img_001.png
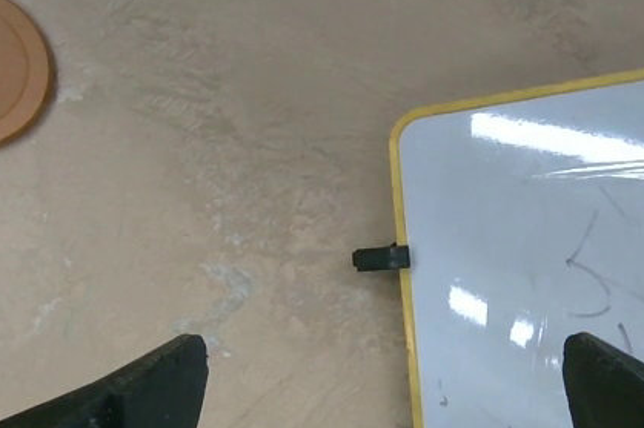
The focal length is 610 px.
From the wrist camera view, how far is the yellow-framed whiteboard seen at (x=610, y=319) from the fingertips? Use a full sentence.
The yellow-framed whiteboard seen at (x=610, y=319) sits 20.4 centimeters from the gripper's fingertips.
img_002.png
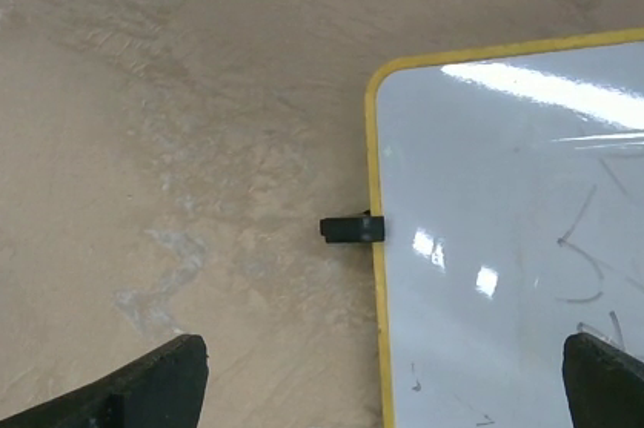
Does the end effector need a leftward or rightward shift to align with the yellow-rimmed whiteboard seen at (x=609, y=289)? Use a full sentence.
With the gripper as reference, the yellow-rimmed whiteboard seen at (x=609, y=289) sits to the right.
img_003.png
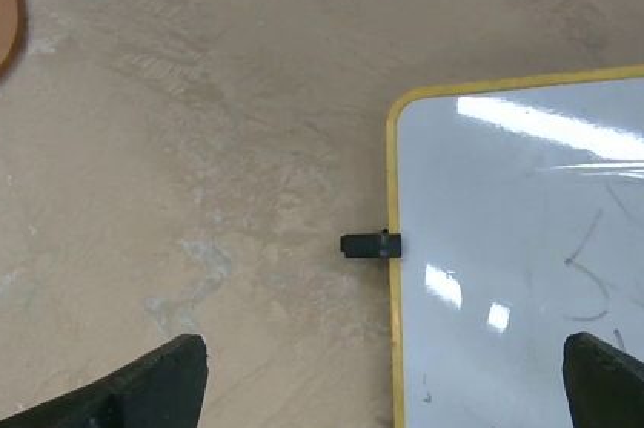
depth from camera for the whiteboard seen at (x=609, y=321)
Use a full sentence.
Relative to the camera, the whiteboard seen at (x=609, y=321) sits at a depth of 30.4 centimeters.
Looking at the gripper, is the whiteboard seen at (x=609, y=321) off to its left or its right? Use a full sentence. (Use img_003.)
Horizontally, the whiteboard seen at (x=609, y=321) is offset from the gripper to the right.
